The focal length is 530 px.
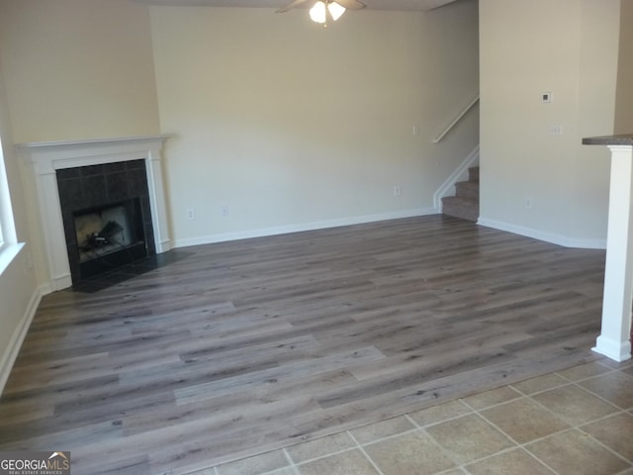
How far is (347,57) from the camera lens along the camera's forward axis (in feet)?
20.7

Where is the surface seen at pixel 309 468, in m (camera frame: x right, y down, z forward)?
(-0.03, 0.93, 2.12)

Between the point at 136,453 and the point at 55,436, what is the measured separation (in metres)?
0.45

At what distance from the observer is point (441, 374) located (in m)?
2.82

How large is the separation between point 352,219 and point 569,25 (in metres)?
3.18

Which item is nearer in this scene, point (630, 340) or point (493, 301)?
point (630, 340)

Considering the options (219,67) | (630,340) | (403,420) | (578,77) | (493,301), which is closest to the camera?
(403,420)

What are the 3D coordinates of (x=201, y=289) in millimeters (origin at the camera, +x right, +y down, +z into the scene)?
(-972, 438, 4438)

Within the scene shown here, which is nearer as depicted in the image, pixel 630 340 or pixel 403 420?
pixel 403 420

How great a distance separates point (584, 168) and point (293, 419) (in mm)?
3915

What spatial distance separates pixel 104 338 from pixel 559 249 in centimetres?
411

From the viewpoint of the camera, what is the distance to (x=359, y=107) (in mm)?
6504

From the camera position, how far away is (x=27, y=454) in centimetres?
226

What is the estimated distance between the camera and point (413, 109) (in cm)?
679

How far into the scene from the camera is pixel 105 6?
194 inches

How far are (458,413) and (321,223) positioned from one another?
4.32 m

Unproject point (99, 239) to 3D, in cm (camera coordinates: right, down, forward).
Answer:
(-216, 2, 523)

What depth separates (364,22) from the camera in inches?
248

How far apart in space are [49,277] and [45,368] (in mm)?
1658

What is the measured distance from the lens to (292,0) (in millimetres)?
5727

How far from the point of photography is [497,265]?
15.4 feet

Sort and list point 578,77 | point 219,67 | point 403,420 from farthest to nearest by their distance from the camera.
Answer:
point 219,67 → point 578,77 → point 403,420

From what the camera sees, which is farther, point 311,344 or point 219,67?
point 219,67
